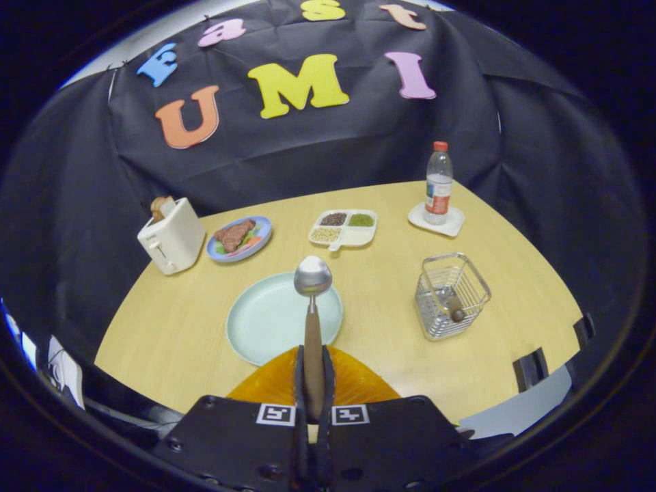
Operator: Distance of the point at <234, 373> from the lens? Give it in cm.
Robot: I'd estimate 27.2 centimeters.
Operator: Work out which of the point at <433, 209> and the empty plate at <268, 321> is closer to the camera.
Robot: The empty plate at <268, 321> is the nearer one.
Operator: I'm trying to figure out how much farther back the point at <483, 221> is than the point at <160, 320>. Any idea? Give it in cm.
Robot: About 12.4 centimeters.
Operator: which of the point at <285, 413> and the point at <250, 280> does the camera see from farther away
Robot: The point at <250, 280>.
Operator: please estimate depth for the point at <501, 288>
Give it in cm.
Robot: The point at <501, 288> sits about 31.5 centimeters away.
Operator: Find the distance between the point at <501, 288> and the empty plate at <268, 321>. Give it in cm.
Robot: 44.4 centimeters
